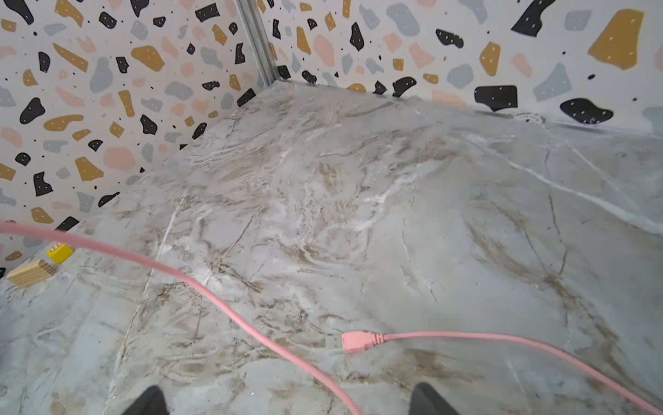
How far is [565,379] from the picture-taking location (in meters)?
0.23

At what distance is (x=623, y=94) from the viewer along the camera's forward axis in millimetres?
395

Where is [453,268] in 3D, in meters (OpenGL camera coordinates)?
(0.111, -0.054, -0.308)

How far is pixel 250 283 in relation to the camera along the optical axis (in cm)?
34.5

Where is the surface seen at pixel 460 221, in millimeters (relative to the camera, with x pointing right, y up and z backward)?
(130, -15, -345)

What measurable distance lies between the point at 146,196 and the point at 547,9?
630 millimetres

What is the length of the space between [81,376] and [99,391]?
0.04 meters

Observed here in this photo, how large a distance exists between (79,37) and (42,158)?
0.22 metres

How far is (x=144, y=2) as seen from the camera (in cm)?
58.0

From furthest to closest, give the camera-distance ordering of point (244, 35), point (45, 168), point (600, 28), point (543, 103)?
point (244, 35) → point (45, 168) → point (543, 103) → point (600, 28)

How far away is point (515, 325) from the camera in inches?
10.34

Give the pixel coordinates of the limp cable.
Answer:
[252, 331]

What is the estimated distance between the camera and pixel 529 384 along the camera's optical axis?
23.3 cm

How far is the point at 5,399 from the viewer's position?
0.30m

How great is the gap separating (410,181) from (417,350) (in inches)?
7.87

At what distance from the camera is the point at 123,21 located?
56.4 cm

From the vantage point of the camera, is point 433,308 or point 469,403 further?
point 433,308

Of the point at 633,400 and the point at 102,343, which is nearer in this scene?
the point at 633,400
